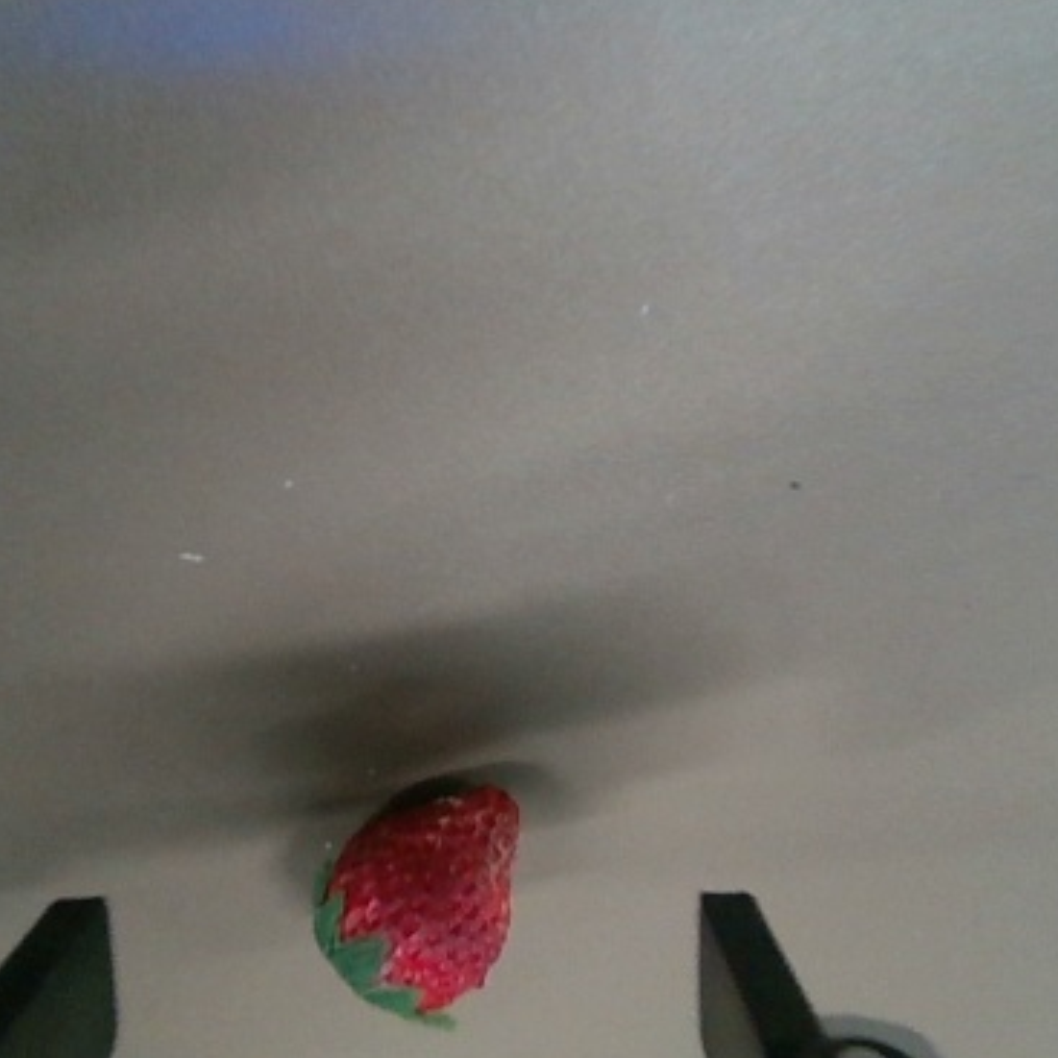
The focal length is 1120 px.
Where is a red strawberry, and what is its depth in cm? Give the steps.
Location: (410, 918)
Edge pixels: (402, 1013), (424, 801)
Size in the image = √((424 - 402)² + (1013 - 801)²) = 213 px
Actual size ≈ 3.2 cm
Depth = focal length × actual size / size in the image = 1120 × 3.2 / 213 = 16.8 cm
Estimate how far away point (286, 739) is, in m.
0.175
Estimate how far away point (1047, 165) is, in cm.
14.3
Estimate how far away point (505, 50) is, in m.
0.127
